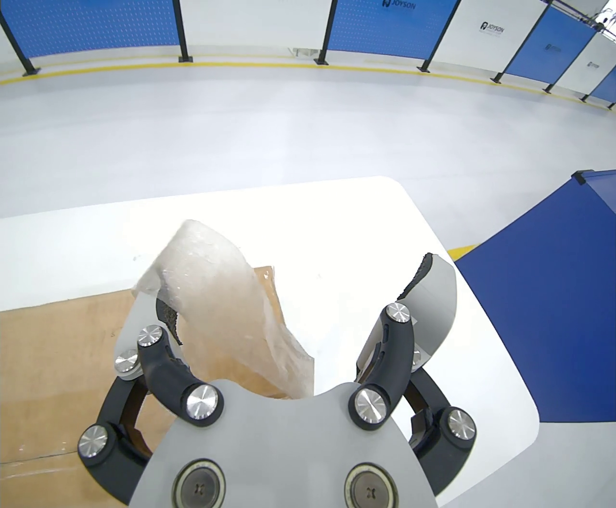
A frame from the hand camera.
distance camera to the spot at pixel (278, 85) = 209.7 cm
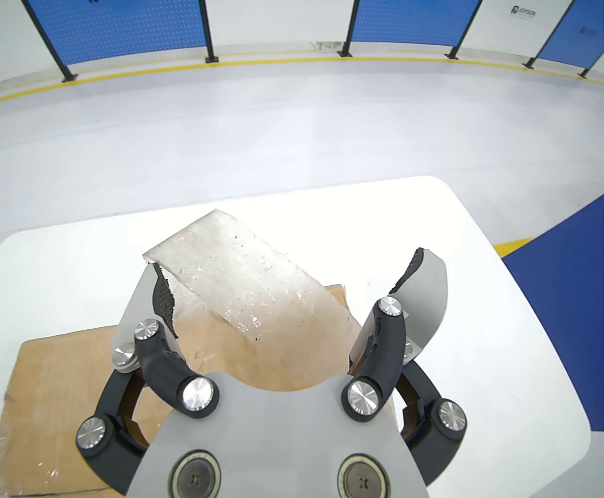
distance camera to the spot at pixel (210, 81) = 199.1 cm
